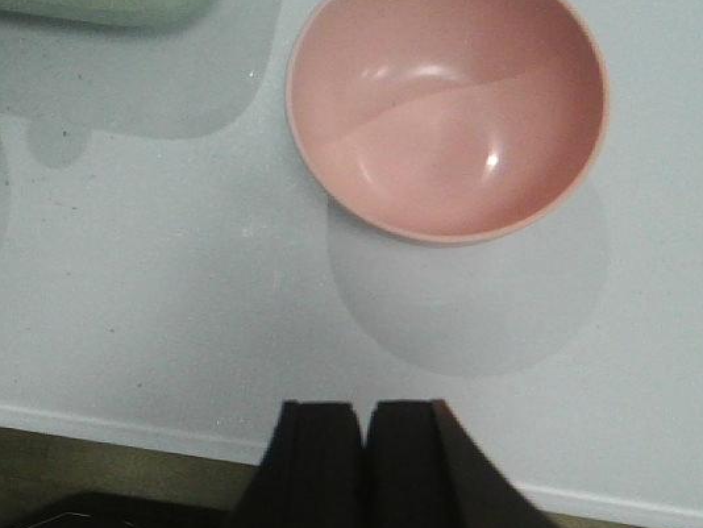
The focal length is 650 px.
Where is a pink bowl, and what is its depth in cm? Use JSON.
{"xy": [445, 94], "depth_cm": 31.4}
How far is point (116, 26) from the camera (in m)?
0.345
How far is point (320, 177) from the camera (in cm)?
26.6
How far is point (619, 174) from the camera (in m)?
0.326
